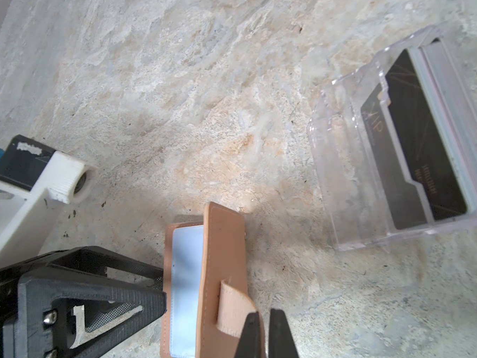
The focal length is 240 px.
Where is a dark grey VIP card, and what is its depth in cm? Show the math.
Pixel: (424, 151)
Edges: (391, 66), (449, 217)
Apparent size = sqrt((449 - 391)^2 + (217 - 66)^2) = 162 px
True size: about 8.3 cm
Depth = focal length * true size / apparent size = 240 * 8.3 / 162 = 12.3 cm
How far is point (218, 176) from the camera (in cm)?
23.6
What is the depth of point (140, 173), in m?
0.270
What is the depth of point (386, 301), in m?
0.171
